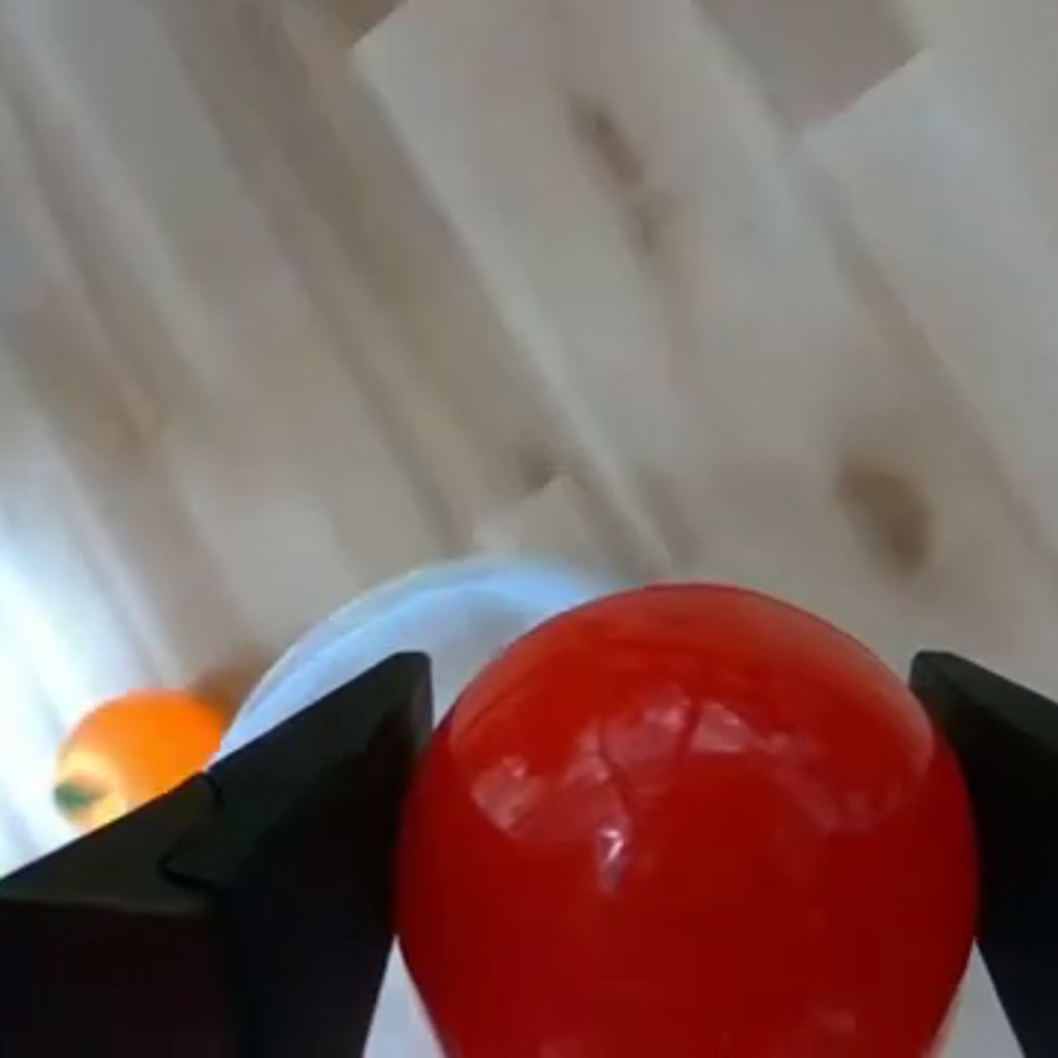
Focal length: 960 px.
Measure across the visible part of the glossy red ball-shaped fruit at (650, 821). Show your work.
Actual span: about 4.9 cm
Edges: (404, 821), (971, 821)
Span in the image = 971 - 404 = 567 px
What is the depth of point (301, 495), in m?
0.30
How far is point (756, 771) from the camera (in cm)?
7.4
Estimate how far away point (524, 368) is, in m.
0.27
